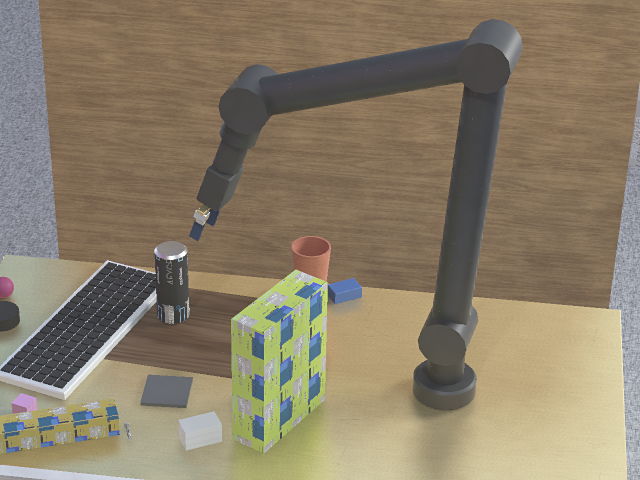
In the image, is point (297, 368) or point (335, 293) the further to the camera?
point (335, 293)

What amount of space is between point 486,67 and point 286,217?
3.290 ft

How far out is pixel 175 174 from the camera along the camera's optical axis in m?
3.095

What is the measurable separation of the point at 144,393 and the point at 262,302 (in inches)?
11.33

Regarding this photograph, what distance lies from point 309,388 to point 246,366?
6.11 inches

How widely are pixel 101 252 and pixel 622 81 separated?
1.073 m

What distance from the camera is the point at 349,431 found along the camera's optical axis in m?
2.435

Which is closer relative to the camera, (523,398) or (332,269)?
(523,398)

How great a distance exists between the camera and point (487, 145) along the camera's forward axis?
2.252 meters

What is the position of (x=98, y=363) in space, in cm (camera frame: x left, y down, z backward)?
(35.1, 19.5, -256.3)

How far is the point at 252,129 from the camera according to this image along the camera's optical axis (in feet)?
7.704

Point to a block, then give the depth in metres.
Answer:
[344,291], 2.716 metres

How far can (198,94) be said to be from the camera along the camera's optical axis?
2.997 metres

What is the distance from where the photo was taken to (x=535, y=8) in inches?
110.92

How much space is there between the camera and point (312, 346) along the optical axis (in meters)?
2.407

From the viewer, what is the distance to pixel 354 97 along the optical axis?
2.283m

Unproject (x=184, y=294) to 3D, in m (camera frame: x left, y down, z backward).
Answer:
(0.221, 0.089, -2.637)

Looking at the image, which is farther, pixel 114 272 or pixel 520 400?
pixel 114 272
